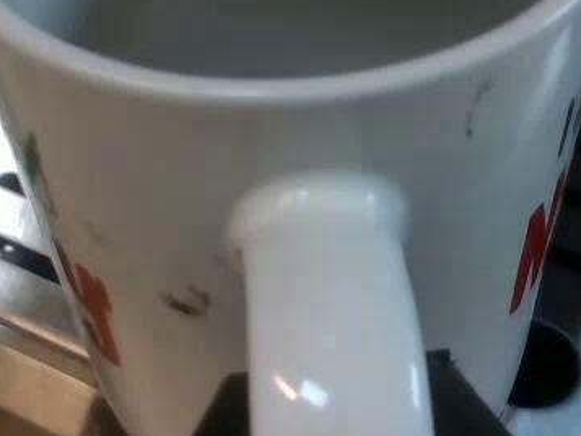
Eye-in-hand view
Q: From the camera, how far is the point at (106, 77) in cm?
A: 10.6 centimetres
Q: Tell me how far into the scene the point at (305, 186) sits, measured from the camera. In cm, please.
A: 10.7 centimetres
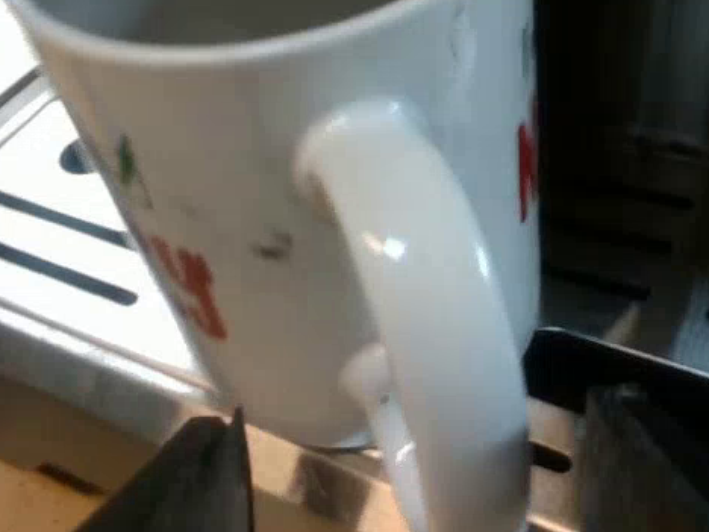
Q: From the camera, how far is the point at (229, 297) in cm?
A: 15.6 centimetres
Q: Tell me how far into the scene the point at (31, 428) sits, measured from the camera. In cm, please.
A: 23.7 centimetres
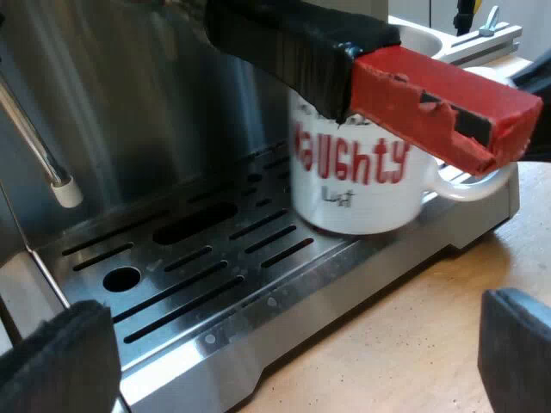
Q: From the camera, how far is the point at (90, 294) in cm?
A: 27.0 centimetres
Q: Tell me how far into the scene the point at (370, 151) sits, measured from the camera. In cm, please.
A: 25.9 centimetres
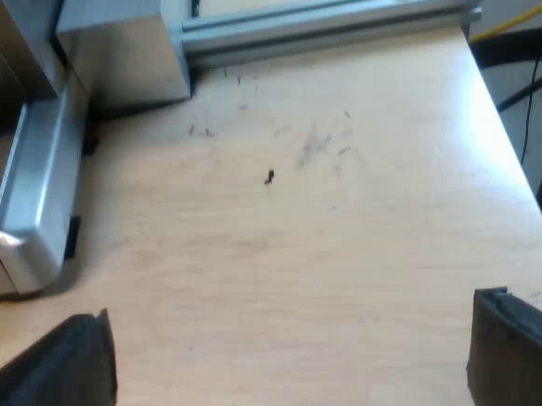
Q: From the camera, how far is the point at (26, 282) in cm?
A: 34.9 centimetres
Q: Tell me how far into the scene the point at (534, 298) sits, measured from the camera. In cm, please.
A: 30.9 centimetres
